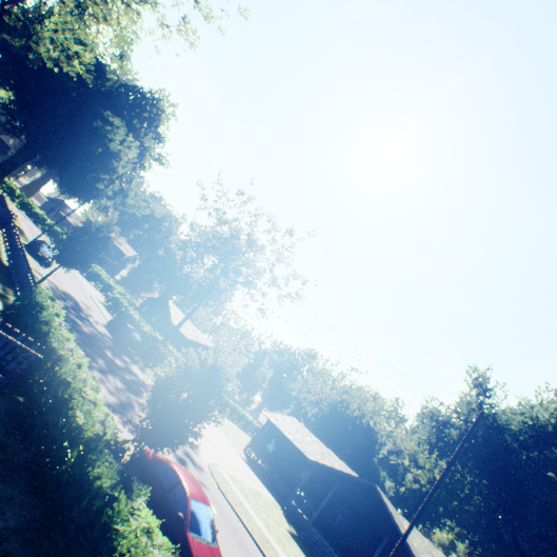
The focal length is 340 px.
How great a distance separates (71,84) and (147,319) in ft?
121

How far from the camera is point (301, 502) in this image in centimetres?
3054

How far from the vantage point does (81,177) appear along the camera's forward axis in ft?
160

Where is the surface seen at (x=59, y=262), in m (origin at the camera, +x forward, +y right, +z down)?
(24.03, -15.63, -1.12)

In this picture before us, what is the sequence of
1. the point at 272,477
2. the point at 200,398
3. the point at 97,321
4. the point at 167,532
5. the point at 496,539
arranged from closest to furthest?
the point at 167,532 → the point at 200,398 → the point at 97,321 → the point at 272,477 → the point at 496,539

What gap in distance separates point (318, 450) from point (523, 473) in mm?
25668

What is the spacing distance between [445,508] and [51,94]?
98.6 meters

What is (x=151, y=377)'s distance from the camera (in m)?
12.0

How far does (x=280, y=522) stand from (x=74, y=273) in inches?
1610

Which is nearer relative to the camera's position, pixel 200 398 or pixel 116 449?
pixel 116 449

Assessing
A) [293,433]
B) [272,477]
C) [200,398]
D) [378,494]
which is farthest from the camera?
[293,433]

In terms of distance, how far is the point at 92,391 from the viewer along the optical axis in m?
10.2

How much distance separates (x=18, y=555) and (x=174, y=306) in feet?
168

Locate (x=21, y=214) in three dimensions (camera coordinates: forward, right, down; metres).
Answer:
(55.05, -41.96, -10.46)

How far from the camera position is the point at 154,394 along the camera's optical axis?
38.2 feet

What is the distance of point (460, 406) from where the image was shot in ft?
171

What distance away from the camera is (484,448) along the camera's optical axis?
46.0 meters

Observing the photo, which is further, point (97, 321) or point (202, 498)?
point (97, 321)

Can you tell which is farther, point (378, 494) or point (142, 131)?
point (142, 131)

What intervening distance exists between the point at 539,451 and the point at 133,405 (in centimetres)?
4945

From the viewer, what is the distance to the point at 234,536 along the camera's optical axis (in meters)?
15.2

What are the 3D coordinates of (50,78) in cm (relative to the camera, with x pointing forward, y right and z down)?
(3547, -2400, -2097)

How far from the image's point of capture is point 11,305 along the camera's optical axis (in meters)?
15.2
